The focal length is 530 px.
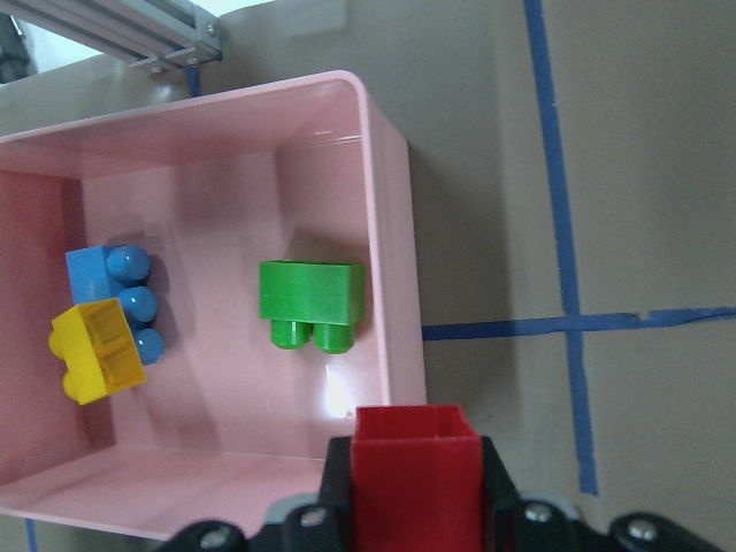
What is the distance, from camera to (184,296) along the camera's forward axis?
0.409m

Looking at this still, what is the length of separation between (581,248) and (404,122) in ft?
0.445

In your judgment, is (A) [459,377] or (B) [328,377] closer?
(A) [459,377]

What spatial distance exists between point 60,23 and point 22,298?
0.212m

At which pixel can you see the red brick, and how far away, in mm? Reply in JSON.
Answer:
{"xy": [414, 465], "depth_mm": 130}

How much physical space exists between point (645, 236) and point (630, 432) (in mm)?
115

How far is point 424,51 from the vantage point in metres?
0.339

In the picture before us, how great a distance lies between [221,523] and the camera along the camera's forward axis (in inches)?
4.27

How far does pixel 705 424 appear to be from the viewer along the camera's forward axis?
300 millimetres

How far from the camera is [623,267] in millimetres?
309

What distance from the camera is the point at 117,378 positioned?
1.182 feet

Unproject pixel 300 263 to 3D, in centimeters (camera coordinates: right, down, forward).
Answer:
(-4.4, -0.8, 34.0)

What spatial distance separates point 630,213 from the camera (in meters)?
0.306

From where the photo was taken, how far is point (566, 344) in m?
0.322

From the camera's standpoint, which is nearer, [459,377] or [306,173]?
[459,377]

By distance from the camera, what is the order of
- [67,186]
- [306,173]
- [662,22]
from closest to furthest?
[662,22] < [306,173] < [67,186]

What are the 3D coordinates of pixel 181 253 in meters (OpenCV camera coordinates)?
(-0.144, -0.017, 0.408)

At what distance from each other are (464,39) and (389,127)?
3.39 inches
